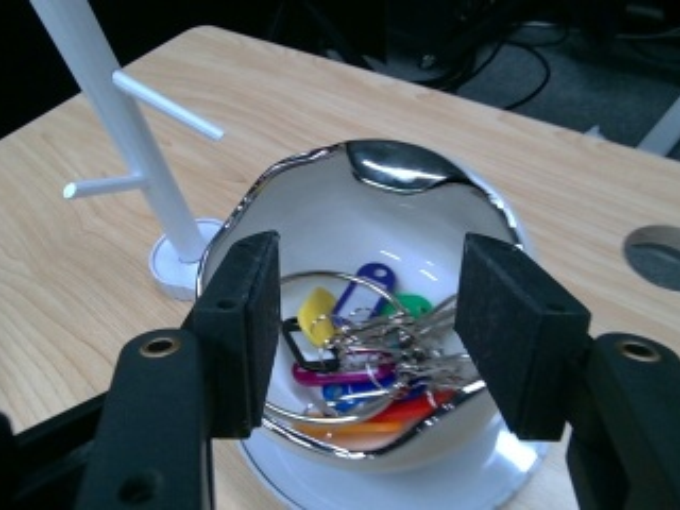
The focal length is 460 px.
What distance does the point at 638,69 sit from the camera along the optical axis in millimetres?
1483

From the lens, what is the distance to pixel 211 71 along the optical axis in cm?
48.3

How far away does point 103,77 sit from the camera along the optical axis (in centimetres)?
20.3

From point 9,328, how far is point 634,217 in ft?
1.34

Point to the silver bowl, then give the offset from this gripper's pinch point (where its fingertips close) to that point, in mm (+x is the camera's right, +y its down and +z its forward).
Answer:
[309,219], offset (-23, -24, 120)

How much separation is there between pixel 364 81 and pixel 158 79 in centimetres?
22.6

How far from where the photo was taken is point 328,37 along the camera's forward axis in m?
1.43

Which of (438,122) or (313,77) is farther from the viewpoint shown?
(313,77)

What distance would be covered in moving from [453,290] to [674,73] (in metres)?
1.67

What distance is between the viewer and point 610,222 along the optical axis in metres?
0.29

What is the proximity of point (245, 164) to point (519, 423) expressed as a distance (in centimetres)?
33.1

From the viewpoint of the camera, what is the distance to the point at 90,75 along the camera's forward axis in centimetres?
20.1

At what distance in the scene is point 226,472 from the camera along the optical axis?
0.729 ft

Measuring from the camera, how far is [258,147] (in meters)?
0.39

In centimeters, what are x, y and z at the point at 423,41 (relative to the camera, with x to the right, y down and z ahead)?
(28.1, -71.7, 154.9)

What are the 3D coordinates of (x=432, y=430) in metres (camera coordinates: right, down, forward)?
(0.028, 0.054, 0.142)

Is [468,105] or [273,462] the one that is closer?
[273,462]

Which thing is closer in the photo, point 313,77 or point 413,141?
point 413,141
